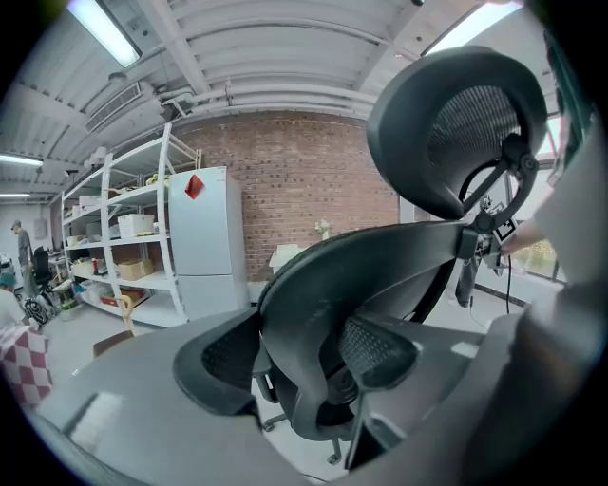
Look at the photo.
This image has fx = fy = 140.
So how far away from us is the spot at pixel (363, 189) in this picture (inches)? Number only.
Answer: 69.3
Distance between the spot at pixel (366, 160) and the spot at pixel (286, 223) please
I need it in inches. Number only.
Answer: 54.5
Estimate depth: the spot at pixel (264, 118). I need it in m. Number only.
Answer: 1.470
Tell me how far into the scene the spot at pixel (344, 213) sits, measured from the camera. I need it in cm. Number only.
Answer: 176.5
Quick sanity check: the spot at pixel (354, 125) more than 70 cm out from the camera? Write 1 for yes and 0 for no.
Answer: 1
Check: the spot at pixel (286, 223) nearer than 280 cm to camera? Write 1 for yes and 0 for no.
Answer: 1
